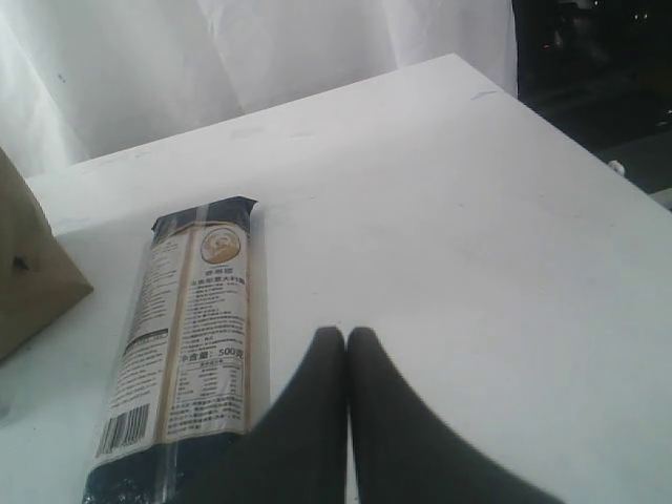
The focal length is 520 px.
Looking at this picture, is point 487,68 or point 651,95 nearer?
point 487,68

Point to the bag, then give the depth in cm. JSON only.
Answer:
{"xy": [32, 277], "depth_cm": 42.6}

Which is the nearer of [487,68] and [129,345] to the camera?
[129,345]

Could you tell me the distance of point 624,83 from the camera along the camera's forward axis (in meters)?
1.934

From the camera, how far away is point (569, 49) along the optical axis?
196.9 centimetres

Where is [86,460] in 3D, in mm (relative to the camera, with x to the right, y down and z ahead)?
(-153, 143, 323)

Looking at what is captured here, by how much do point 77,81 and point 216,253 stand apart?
0.469m

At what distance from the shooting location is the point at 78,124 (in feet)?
2.523

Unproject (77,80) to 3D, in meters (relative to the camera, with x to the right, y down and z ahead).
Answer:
(-0.363, -0.209, 0.735)

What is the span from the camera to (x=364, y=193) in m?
0.496

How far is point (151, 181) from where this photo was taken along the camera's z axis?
64.7 centimetres

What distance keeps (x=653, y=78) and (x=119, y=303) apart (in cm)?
210.1

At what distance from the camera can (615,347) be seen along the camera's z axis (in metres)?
0.298

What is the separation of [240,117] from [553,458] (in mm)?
615

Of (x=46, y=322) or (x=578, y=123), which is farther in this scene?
(x=578, y=123)

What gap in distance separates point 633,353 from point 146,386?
0.289 metres

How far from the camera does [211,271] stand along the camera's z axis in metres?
0.407

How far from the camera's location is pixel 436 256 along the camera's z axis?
39.7 centimetres
